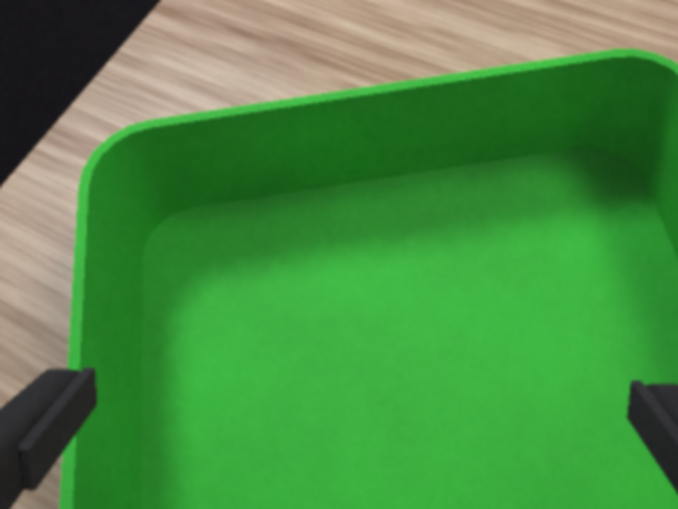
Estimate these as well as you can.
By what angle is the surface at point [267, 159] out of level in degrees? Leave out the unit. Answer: 90
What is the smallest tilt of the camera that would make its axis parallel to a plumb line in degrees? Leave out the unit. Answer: 25
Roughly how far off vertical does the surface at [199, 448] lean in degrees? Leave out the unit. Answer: 90
